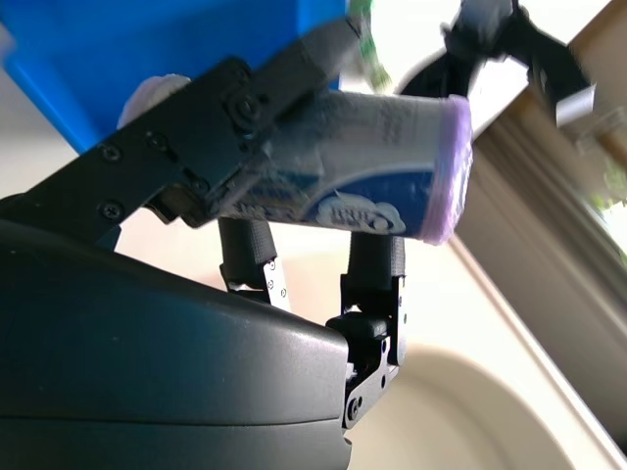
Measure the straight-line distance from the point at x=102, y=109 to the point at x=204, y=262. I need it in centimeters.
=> The segment joining the point at x=102, y=109 and the point at x=204, y=262 has a length of 31.2 centimeters.
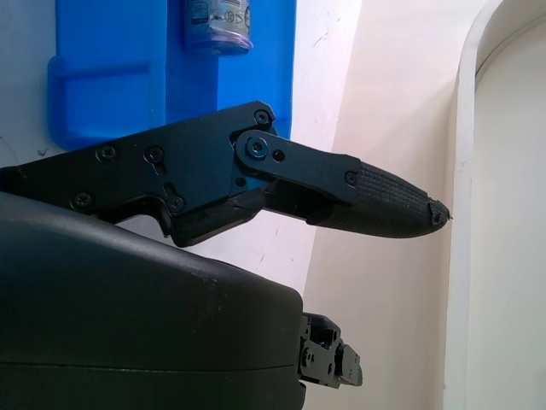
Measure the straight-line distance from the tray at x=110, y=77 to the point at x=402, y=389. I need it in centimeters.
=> The segment joining the tray at x=110, y=77 and the point at x=402, y=389 has a length of 63.4 centimeters.
